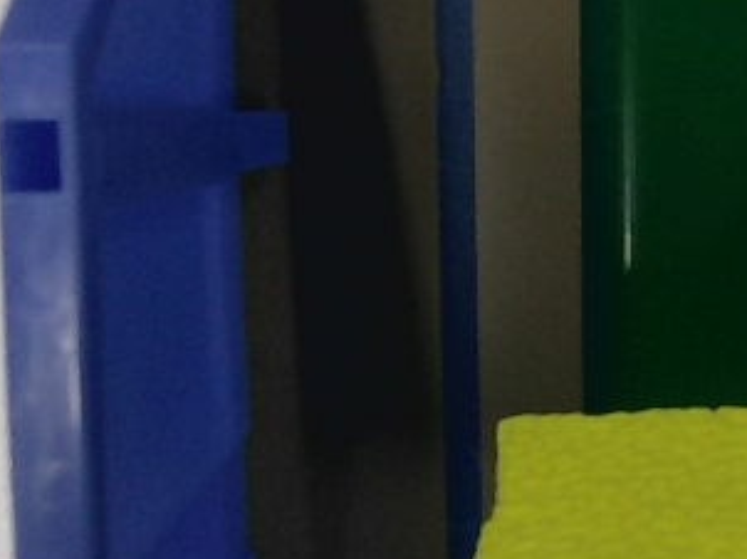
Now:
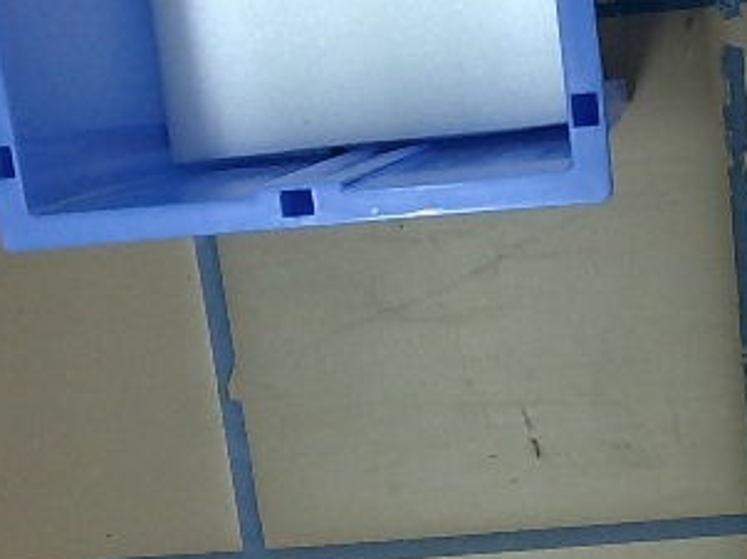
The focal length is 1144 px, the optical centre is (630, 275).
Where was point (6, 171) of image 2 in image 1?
out of view
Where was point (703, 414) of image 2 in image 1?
out of view
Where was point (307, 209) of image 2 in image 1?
out of view
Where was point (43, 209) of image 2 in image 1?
out of view
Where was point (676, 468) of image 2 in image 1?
out of view
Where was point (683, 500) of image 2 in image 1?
out of view
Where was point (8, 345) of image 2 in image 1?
out of view
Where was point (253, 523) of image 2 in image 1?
out of view
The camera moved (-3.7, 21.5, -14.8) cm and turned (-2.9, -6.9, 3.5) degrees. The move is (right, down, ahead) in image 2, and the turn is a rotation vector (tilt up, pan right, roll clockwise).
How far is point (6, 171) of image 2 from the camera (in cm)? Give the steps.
In image 1: out of view, so can't triangulate
Estimated depth ≈ 37.5 cm
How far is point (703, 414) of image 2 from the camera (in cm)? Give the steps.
In image 1: out of view, so can't triangulate
Estimated depth ≈ 52.0 cm
